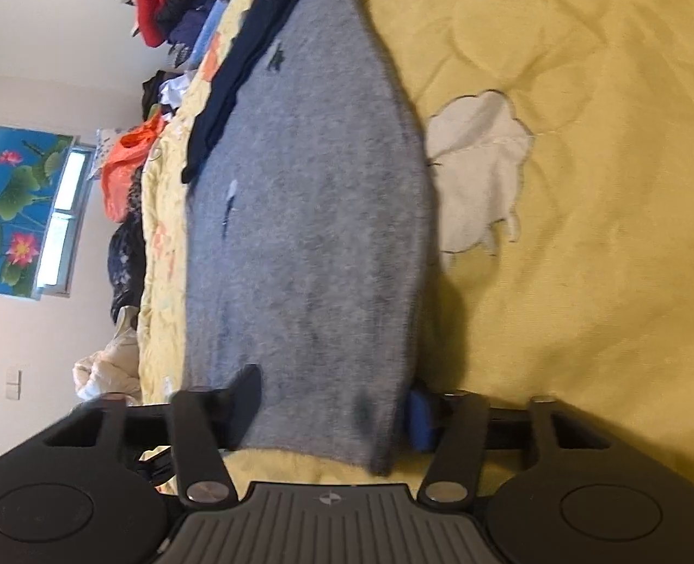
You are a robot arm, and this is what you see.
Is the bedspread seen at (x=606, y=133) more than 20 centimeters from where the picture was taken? no
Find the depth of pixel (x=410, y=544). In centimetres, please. 4.7 centimeters
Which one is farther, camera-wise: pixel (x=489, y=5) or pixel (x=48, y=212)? pixel (x=48, y=212)
